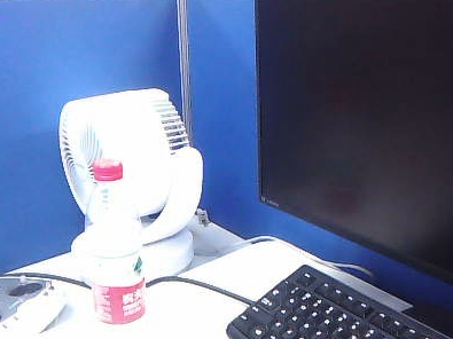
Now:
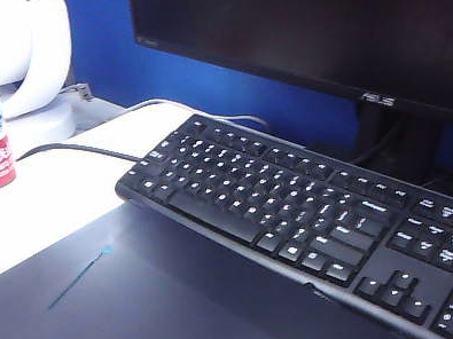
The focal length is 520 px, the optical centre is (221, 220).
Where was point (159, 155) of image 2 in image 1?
[270, 303]
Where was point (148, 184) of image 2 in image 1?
[258, 332]
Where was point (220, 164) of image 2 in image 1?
[327, 321]
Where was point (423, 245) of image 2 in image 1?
out of view
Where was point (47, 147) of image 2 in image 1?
[170, 278]
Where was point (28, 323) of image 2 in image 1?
out of view
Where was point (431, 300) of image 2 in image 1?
out of view
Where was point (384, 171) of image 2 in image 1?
out of view
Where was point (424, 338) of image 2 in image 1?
out of view
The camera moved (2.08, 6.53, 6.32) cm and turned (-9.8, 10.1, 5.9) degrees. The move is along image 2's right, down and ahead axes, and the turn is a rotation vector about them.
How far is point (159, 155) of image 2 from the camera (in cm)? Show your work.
In image 1: (270, 303)
Lens distortion: small
Corrected for the turn = (270, 303) rotated by (9.8, -10.1, -5.9) degrees = (182, 213)
Shift in y = 213 − 155 = 58 px
Pixels from centre = 213 − 220 = -7 px
Depth = (focal length × move down − pixels from centre × move ahead) / shift = (520 × 6.53 − (-7) × 6.32) / 58 = (3395.6 − (-44.24)) / 58 = 3439.84 / 58 = 59.3 cm
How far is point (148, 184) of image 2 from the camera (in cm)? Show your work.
In image 1: (258, 332)
Lens distortion: small
Corrected for the turn = (258, 332) rotated by (9.8, -10.1, -5.9) degrees = (173, 242)
Shift in y = 242 − 184 = 58 px
Pixels from centre = 242 − 220 = 22 px
Depth = (focal length × move down − pixels from centre × move ahead) / shift = (520 × 6.53 − 22 × 6.32) / 58 = (3395.6 − 139.04) / 58 = 3256.56 / 58 = 56.1 cm
